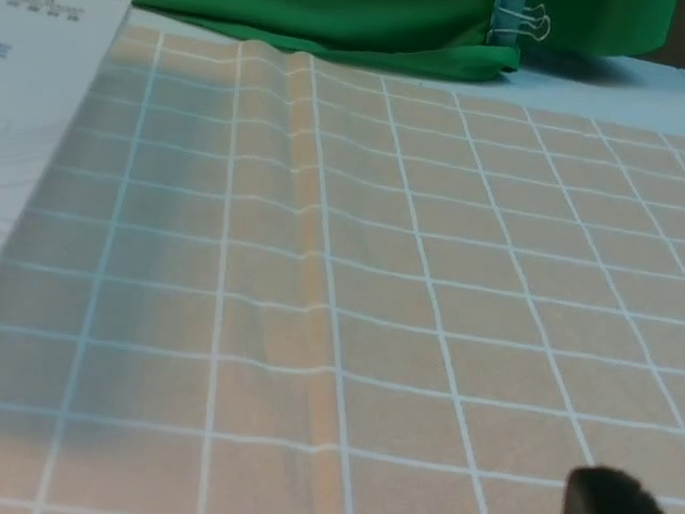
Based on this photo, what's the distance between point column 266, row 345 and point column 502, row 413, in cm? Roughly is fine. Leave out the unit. 8
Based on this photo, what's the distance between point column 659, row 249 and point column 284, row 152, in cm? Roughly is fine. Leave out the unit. 17
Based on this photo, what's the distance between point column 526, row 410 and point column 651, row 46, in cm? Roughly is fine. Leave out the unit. 32
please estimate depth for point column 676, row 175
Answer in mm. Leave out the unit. 494
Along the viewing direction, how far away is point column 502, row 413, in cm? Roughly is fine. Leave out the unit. 32
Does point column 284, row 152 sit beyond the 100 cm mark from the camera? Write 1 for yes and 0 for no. 0
